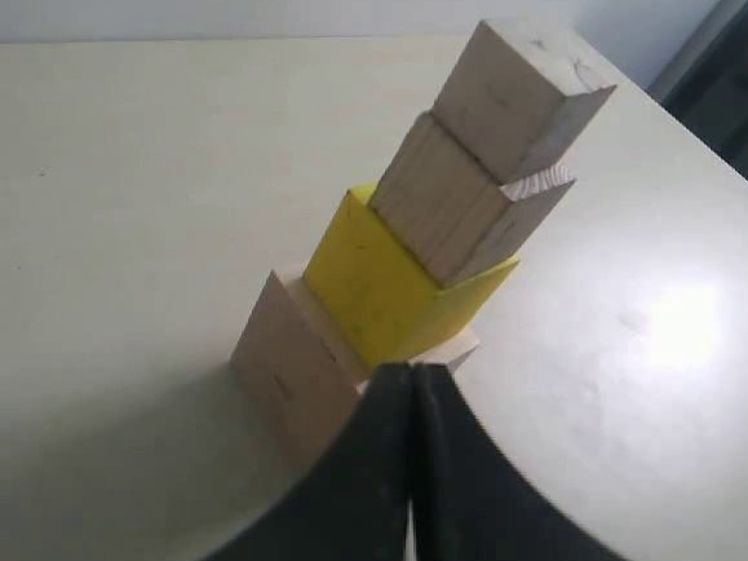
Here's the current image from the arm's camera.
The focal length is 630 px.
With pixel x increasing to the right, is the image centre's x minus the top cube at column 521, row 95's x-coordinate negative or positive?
negative
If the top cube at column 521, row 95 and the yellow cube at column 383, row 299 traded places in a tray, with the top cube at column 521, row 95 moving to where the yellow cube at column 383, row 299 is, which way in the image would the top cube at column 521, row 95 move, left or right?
left
